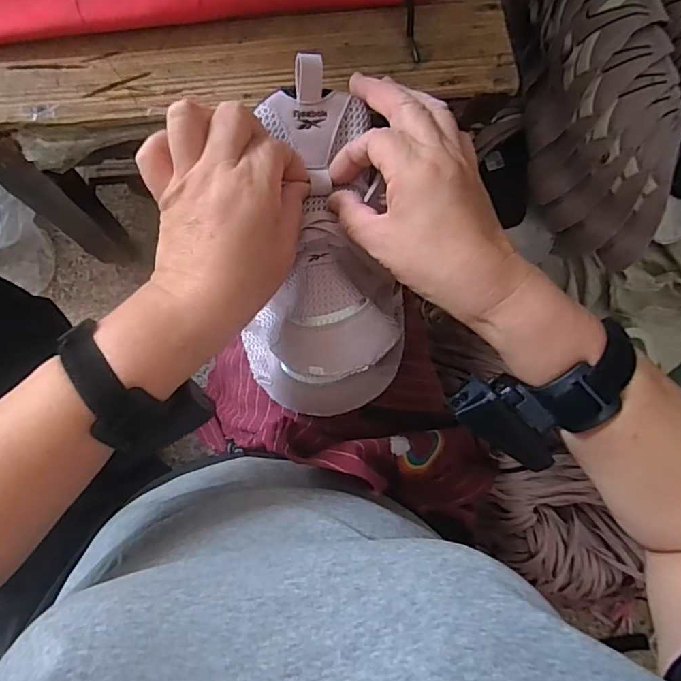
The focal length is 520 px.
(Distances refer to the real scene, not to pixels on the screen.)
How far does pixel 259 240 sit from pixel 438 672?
21.1cm

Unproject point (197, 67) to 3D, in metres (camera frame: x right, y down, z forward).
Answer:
(-0.106, -0.201, 0.370)

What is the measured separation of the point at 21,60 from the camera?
34.6cm

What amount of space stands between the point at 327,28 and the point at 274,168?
172mm

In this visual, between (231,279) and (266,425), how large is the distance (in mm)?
163

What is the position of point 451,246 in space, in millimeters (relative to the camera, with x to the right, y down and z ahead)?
(58, -50, 282)

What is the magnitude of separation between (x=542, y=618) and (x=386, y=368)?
0.19 m

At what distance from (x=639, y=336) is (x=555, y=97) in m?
0.34

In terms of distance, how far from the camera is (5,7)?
1.112 feet

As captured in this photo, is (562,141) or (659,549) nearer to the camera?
(659,549)

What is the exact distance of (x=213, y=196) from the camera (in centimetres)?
27.2

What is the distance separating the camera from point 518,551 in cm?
70.5

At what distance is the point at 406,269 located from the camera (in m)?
0.30

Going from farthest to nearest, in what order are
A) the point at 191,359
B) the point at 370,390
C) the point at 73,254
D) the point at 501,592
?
the point at 73,254 → the point at 370,390 → the point at 191,359 → the point at 501,592

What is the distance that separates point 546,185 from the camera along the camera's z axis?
74.0 cm

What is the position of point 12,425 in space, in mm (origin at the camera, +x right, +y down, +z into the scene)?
(-167, 43, 251)

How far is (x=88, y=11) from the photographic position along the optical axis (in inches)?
13.52

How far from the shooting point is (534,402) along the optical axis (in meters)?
0.32

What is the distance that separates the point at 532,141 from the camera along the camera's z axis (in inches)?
28.96

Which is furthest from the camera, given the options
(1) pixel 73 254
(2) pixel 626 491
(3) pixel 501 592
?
(1) pixel 73 254

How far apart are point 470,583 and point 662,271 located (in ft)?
2.53

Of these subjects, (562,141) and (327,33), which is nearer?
(327,33)

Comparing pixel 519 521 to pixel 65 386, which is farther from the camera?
pixel 519 521
